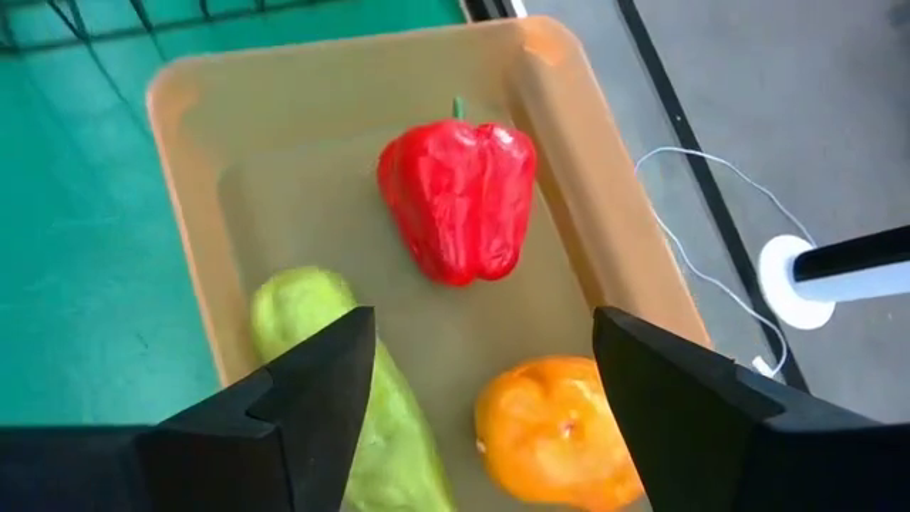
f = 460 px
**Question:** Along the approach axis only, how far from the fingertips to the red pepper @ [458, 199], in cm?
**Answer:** 9.1 cm.

